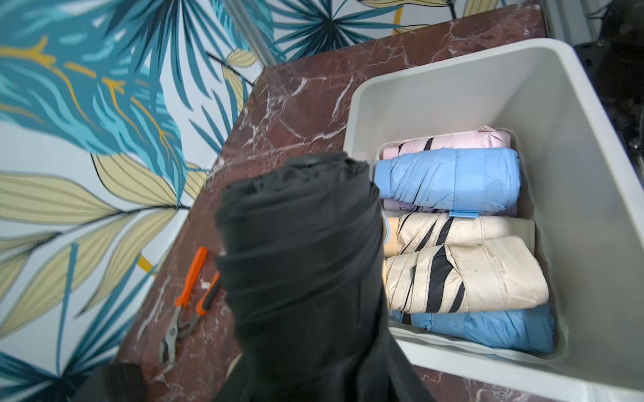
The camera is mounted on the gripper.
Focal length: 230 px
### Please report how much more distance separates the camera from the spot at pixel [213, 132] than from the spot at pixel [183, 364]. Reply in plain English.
Around 0.27 m, I think.

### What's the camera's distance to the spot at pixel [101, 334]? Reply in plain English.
Somewhere near 0.45 m.

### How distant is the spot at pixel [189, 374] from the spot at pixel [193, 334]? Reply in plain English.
They're about 0.06 m apart.

